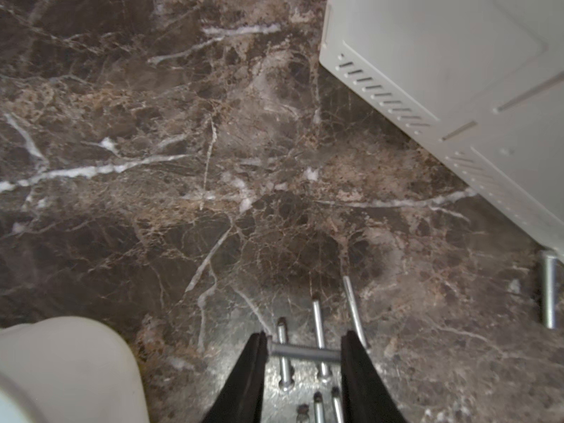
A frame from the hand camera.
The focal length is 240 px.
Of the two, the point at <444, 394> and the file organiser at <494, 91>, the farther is the point at <444, 394>.
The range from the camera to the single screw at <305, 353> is 140 mm.
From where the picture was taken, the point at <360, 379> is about 69 mm away.
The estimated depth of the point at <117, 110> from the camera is 152 mm.
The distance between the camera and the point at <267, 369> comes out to 144 mm.
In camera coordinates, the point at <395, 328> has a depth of 140 mm.
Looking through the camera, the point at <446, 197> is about 139 mm away.
